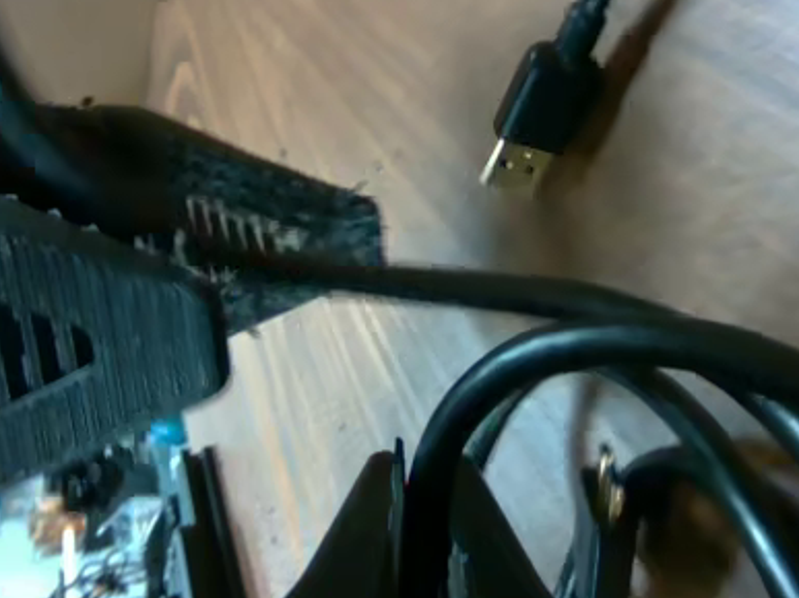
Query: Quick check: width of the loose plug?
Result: 16 mm.
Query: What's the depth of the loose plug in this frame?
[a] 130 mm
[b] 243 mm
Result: [a]
